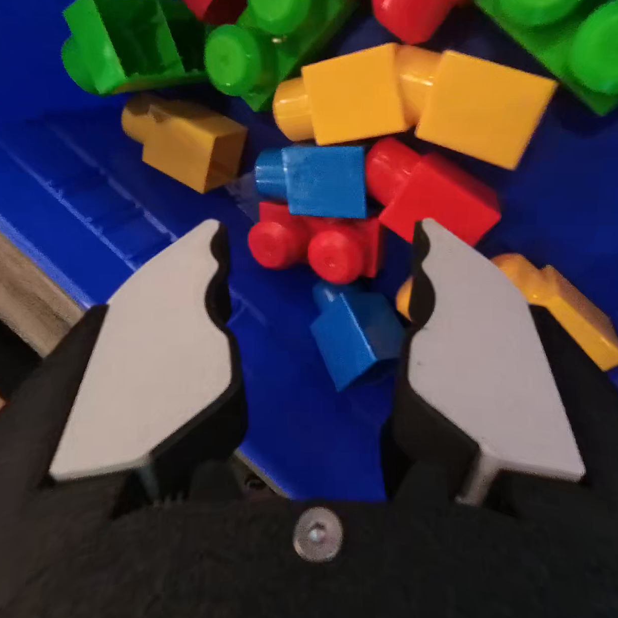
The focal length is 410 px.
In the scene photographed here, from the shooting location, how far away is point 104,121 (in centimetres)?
20.7

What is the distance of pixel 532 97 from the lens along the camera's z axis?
125 millimetres

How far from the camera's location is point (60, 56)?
0.171 meters

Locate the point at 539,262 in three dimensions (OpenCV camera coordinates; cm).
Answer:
(10.9, -2.3, 18.6)

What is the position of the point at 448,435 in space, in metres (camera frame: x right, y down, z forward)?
(0.023, 0.019, 0.068)

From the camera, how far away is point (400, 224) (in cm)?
16.7

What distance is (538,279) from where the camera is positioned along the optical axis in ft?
0.547

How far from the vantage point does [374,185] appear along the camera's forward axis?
6.50 inches

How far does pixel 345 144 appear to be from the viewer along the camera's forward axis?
163 millimetres

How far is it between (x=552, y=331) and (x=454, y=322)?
20 mm

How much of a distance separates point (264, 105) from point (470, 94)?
0.092m

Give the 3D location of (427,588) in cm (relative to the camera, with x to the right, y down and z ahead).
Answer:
(1.3, 3.0, 4.9)

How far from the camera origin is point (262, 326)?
0.201 metres

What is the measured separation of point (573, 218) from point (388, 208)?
8.3 centimetres

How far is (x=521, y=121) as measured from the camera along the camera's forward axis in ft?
0.430
